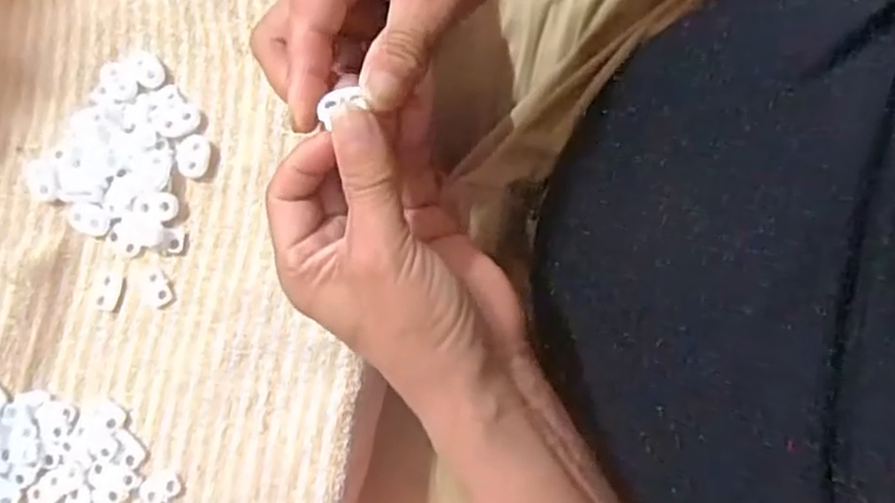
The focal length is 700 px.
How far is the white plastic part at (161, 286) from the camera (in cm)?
35.4
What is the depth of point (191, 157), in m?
0.361
